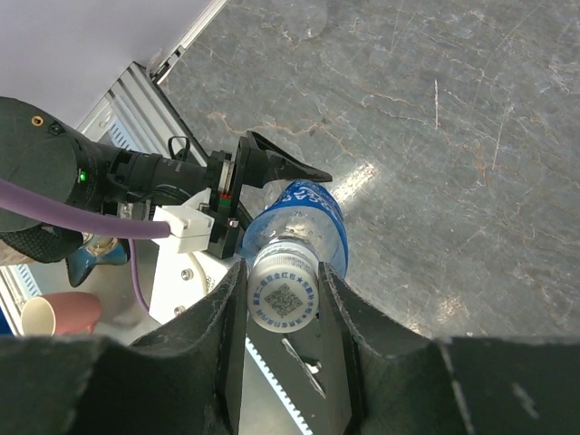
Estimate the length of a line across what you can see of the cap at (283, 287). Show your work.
Physical size ≈ 3.7 cm
Edge pixels: (283, 241), (283, 332)
Size in the image = 332 - 241 = 91 px
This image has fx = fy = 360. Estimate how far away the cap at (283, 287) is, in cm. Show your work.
Depth = focal length * physical size / size in the image = 360 * 3.7 / 91 = 14.6 cm
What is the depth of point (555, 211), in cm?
42.8
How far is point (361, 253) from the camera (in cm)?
51.0
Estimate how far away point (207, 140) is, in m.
0.608
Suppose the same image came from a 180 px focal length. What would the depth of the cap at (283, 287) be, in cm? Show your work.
Depth = focal length * physical size / size in the image = 180 * 3.7 / 91 = 7.3 cm
